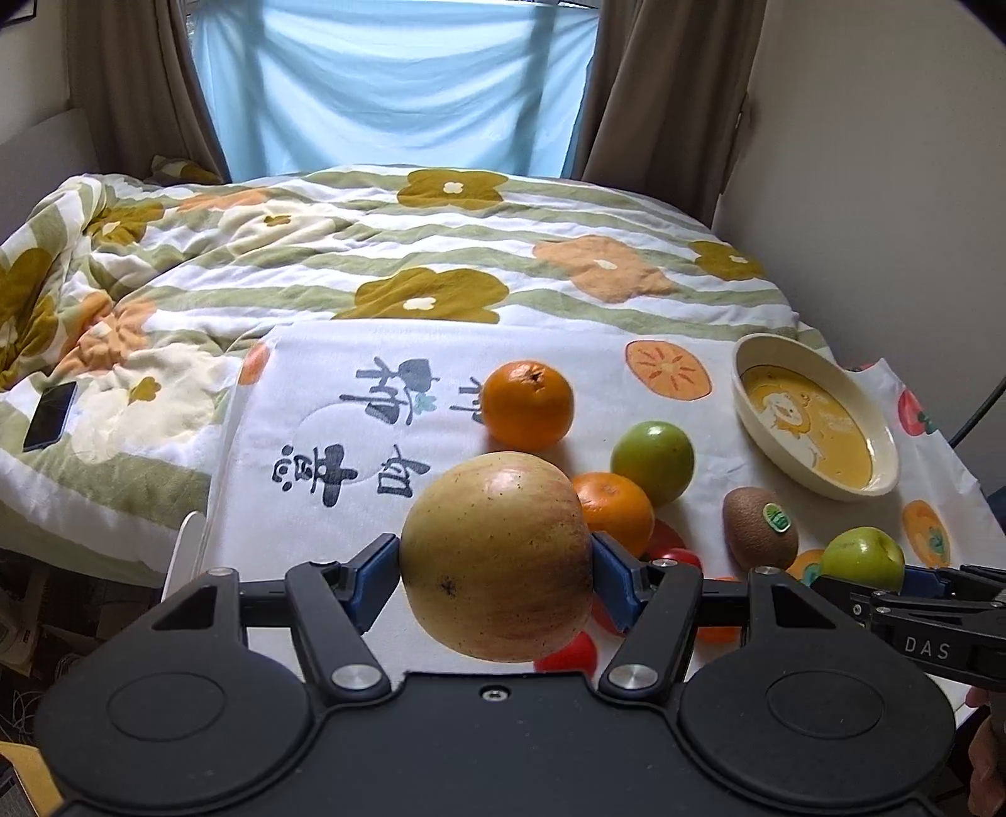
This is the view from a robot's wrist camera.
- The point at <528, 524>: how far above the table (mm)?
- 132 mm
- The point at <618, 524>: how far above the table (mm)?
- 40 mm
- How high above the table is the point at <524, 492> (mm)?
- 133 mm
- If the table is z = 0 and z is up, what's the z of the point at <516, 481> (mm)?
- 133 mm
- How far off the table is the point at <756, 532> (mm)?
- 31 mm
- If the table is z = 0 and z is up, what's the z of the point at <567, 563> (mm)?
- 126 mm
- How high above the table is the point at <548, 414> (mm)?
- 35 mm
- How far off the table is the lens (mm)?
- 234 mm
